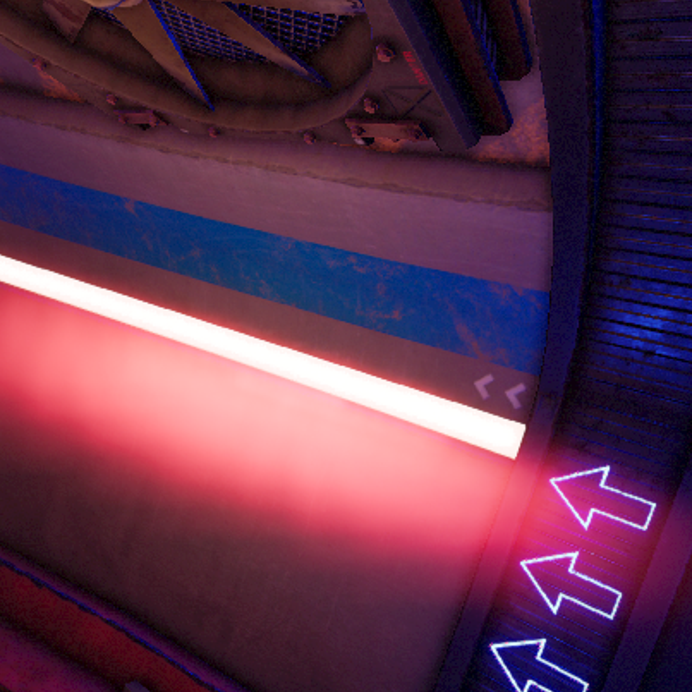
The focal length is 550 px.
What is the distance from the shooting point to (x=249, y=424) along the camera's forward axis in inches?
461

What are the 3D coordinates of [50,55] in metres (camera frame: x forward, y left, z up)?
(6.81, 3.67, 3.55)

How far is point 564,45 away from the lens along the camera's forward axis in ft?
14.8

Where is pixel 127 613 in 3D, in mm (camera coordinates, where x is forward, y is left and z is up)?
(12003, 5138, -6319)

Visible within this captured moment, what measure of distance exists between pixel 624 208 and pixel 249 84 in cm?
457

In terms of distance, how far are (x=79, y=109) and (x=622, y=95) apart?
890cm

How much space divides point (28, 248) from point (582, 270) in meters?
12.3

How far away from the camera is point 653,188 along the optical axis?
19.7 ft

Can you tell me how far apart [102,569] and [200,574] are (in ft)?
8.89

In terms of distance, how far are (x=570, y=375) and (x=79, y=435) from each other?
35.9 ft

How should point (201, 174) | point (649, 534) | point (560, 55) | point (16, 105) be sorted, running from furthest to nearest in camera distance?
point (16, 105) → point (201, 174) → point (649, 534) → point (560, 55)

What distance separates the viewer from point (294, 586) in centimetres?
1088

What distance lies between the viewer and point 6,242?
13.2 metres

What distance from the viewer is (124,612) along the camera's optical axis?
12.0 meters

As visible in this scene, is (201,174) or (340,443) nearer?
(201,174)

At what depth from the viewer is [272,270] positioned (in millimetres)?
10934

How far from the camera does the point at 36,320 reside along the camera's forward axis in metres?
13.3

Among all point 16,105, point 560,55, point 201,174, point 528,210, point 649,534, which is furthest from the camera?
point 16,105

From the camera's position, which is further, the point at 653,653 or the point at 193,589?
the point at 193,589

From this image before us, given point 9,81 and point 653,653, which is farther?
point 9,81

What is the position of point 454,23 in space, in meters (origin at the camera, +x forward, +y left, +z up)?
(4.50, -0.79, 2.42)

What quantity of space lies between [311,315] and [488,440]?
4.10 m

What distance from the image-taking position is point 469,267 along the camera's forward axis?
865 cm
